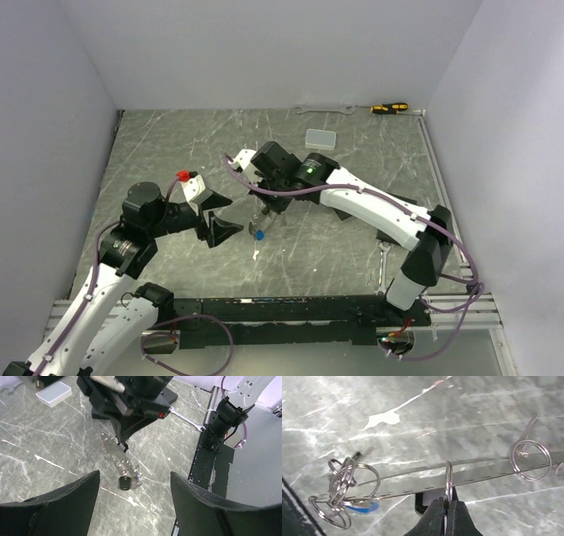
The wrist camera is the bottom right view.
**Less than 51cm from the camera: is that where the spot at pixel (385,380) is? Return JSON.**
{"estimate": true}

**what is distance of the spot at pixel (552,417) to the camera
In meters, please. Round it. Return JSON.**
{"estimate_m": 0.32}

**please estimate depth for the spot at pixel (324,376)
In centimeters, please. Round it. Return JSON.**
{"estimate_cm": 33}

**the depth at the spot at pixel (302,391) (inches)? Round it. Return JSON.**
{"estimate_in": 13}

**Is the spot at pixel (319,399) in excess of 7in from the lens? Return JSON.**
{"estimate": true}

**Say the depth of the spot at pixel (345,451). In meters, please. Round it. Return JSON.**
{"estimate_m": 0.35}

